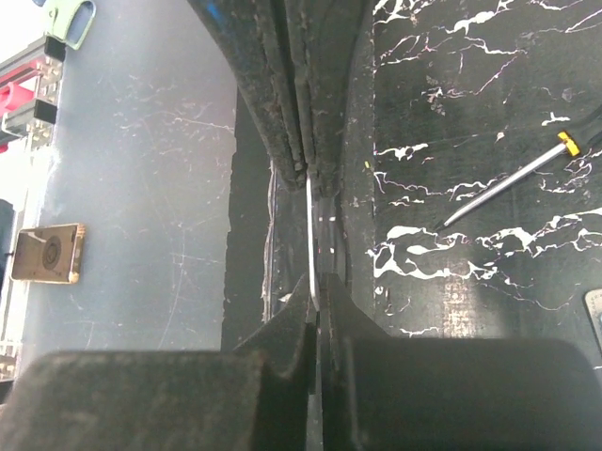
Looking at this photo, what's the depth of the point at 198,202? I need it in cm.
From the viewpoint of this photo, the point at 198,202 is 44.0 cm away.
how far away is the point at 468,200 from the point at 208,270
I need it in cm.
Between the point at 208,270 and the point at 468,200, the distance is 25.6 cm.
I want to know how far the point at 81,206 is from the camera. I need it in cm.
The range from the camera to the point at 81,206 is 57.2 cm.
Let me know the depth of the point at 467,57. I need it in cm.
The camera depth at the point at 467,57 is 30.2 cm.
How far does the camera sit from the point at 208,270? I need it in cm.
Relative to the camera, the point at 208,270 sits at a depth of 41.3 cm.
